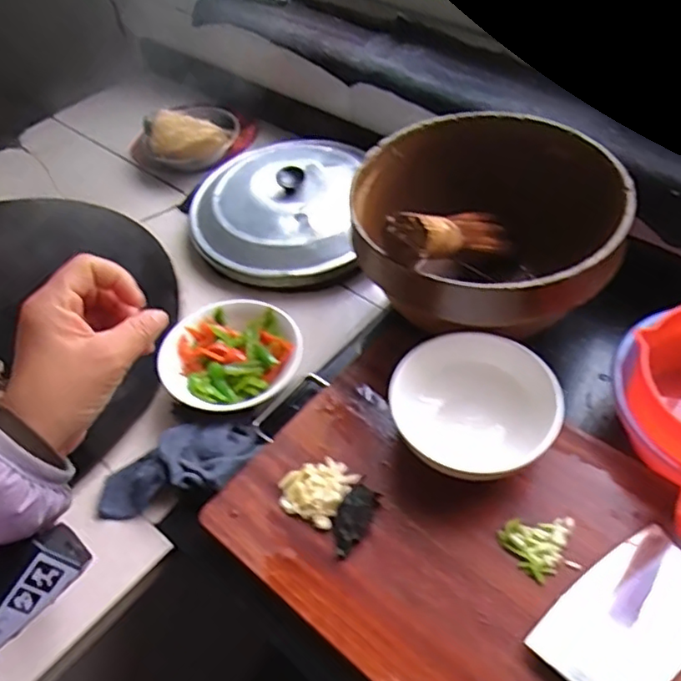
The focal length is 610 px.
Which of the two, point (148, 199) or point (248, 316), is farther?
point (148, 199)

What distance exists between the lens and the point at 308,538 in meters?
0.546

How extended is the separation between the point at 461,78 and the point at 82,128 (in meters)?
0.701

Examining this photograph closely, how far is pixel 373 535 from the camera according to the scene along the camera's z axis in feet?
1.778

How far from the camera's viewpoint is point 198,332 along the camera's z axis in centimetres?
70.2

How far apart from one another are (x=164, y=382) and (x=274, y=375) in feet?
0.379

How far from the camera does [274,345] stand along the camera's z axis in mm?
683

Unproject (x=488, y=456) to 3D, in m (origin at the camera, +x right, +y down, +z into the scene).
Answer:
(0.128, 0.101, 0.530)

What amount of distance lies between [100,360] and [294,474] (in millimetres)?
288

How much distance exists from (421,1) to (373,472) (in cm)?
68.4

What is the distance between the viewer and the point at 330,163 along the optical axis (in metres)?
0.857

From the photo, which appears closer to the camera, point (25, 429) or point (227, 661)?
point (25, 429)

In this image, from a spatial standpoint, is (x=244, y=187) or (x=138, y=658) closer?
(x=138, y=658)

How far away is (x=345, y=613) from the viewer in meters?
0.507

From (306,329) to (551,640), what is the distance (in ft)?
1.431

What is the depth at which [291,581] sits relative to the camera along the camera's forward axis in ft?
1.718

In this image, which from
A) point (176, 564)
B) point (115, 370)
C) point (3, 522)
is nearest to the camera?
point (3, 522)

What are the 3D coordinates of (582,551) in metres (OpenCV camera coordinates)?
(0.203, 0.177, 0.516)

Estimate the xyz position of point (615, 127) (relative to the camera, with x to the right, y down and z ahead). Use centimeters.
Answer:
(31.8, -24.7, 71.1)

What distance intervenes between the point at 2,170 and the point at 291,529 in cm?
74.9

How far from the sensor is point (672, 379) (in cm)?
61.8

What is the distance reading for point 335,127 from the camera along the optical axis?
41.01 inches

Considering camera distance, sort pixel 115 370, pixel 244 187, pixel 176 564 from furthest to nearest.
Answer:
pixel 244 187 > pixel 176 564 > pixel 115 370
